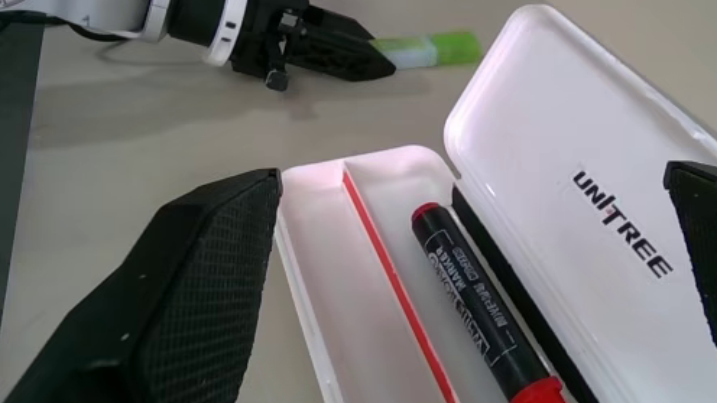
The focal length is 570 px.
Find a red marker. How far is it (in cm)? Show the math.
Position in the image: (532, 392)
Opposite edges: (484, 358), (524, 334)
Size in pixels = √((524 - 484)² + (358 - 334)²) = 47 px
True size ≈ 1.8 cm
Depth = focal length · true size / size in pixels = 570 · 1.8 / 47 = 21.8 cm
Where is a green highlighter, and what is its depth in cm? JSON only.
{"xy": [456, 46], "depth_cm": 40.6}
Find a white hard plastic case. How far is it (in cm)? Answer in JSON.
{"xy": [561, 140], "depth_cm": 23.9}
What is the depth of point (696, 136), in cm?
19.0
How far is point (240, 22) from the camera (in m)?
0.322
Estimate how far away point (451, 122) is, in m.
0.284
